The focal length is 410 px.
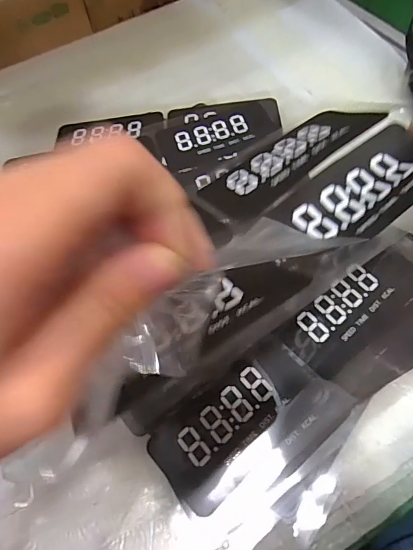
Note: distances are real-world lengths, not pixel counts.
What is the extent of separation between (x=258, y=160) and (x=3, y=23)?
90.3 cm

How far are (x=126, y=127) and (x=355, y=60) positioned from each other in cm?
24.9

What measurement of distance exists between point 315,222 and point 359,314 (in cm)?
12.3

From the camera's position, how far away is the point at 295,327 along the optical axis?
29.3 cm

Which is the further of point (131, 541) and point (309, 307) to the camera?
point (309, 307)

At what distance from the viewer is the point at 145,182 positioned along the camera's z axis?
0.347ft

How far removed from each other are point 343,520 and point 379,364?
9.8 cm

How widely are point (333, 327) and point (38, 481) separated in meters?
0.22

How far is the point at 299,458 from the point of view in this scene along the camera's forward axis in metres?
0.25

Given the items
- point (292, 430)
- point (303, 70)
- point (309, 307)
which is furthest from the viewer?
point (303, 70)

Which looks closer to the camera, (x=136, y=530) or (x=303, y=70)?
(x=136, y=530)

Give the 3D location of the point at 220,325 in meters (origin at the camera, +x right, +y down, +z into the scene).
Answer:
(0.006, 0.021, 0.168)

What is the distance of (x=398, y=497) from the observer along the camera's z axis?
0.800 feet

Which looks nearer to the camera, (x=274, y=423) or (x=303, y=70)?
(x=274, y=423)

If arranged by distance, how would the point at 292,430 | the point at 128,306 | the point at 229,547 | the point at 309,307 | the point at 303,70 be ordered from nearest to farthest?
the point at 128,306
the point at 229,547
the point at 292,430
the point at 309,307
the point at 303,70

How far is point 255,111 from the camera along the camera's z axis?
1.329 ft

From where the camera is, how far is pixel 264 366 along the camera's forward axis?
28.2 cm

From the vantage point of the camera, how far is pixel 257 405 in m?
0.27

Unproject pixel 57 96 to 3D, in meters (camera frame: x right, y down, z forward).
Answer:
(-0.163, -0.195, 0.444)

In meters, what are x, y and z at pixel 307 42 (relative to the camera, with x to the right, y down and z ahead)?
(0.109, -0.252, 0.439)

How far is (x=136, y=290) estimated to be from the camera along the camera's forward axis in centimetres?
12.1

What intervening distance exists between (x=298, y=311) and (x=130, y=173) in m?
0.22

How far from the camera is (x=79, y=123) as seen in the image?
42.6 centimetres
